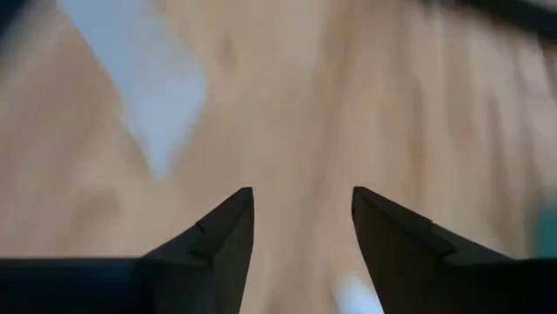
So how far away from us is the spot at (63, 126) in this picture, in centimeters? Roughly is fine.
24 cm

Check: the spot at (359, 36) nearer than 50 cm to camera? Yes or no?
Yes

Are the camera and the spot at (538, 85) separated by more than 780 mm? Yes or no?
No

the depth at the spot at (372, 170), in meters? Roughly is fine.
0.30 m

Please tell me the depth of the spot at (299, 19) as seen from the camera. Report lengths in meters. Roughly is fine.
0.34 m

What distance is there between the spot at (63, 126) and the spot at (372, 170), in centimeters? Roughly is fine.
29 cm

